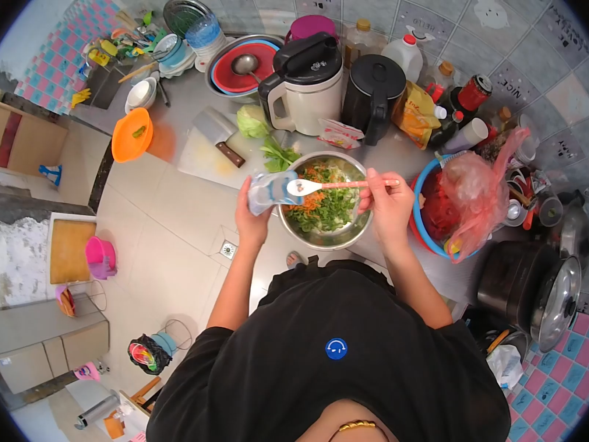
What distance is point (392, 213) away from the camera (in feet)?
0.986

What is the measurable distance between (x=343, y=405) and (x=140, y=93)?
1151mm

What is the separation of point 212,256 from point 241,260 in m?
1.181

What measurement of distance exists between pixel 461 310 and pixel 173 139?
1.284m

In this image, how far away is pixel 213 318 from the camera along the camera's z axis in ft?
1.299

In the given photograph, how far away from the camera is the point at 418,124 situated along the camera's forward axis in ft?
1.794

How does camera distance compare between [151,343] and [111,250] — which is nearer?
[151,343]

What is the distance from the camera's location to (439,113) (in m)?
0.425

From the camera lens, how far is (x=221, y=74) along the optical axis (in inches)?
25.73

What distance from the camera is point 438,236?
1.645 ft

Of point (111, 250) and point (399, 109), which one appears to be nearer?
point (399, 109)

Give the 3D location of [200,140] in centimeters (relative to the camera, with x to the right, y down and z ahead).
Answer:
(-32.7, -27.9, 69.9)

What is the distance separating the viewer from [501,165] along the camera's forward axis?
1.007ft

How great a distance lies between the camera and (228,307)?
0.406m

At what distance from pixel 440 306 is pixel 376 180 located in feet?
0.795

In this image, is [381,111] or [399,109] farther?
[399,109]

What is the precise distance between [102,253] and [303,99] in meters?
2.148

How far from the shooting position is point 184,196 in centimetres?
156.4

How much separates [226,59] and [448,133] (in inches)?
31.18

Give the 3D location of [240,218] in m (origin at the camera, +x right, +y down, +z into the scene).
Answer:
(-0.108, -0.006, 0.442)

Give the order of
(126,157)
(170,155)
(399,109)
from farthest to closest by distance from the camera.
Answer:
(170,155) > (126,157) > (399,109)

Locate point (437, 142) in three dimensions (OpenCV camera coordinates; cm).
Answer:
(45.5, -25.0, 58.4)

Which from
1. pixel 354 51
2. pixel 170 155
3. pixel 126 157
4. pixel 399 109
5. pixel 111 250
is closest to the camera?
pixel 354 51
